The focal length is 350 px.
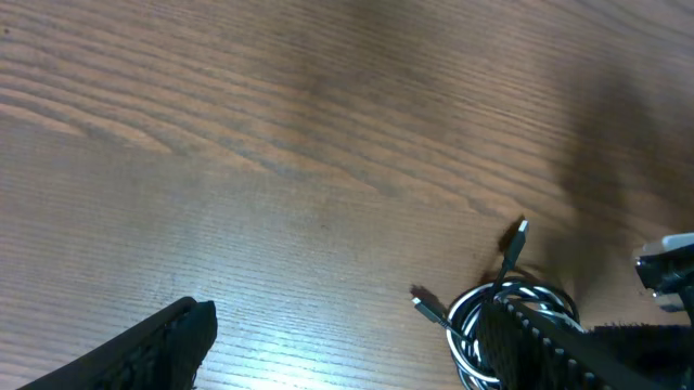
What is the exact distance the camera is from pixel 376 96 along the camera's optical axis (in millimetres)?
288

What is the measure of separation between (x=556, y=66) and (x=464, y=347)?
0.259 m

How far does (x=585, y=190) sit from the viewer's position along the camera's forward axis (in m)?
0.321

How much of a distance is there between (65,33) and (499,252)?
0.379 m

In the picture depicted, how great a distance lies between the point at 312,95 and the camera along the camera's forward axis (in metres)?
0.280

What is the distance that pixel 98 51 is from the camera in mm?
254

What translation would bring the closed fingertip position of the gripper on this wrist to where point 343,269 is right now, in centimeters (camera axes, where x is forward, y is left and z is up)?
(19.0, 0.4, -2.6)

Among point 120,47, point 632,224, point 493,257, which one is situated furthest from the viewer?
point 632,224

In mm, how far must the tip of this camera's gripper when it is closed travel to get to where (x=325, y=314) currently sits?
199

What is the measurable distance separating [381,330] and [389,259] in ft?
0.196

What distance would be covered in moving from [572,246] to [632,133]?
123mm

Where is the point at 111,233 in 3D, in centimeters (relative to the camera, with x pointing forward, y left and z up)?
(25.7, 17.5, -2.8)

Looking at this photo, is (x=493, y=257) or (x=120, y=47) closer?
(x=120, y=47)

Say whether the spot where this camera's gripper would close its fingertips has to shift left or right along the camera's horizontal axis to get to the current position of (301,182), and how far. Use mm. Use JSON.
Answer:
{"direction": "left", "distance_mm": 37}

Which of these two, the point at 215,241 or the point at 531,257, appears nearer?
the point at 215,241

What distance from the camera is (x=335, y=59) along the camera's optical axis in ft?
0.928

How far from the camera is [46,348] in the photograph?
0.822 ft

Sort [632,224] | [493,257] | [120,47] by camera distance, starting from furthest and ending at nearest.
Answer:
[632,224] → [493,257] → [120,47]

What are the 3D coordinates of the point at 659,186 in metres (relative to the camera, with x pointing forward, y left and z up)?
(0.334, -0.297, 0.008)

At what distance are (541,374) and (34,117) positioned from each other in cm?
33.1

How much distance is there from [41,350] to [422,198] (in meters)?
0.305

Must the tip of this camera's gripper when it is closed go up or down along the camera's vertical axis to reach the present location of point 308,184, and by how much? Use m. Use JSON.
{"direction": "up", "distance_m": 0.042}

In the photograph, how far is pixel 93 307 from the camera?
255 millimetres

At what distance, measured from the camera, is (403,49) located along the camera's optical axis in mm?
292

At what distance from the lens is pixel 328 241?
0.283m

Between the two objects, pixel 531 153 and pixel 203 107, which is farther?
pixel 531 153

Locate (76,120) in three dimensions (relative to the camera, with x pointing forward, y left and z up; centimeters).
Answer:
(25.2, 19.8, 5.4)
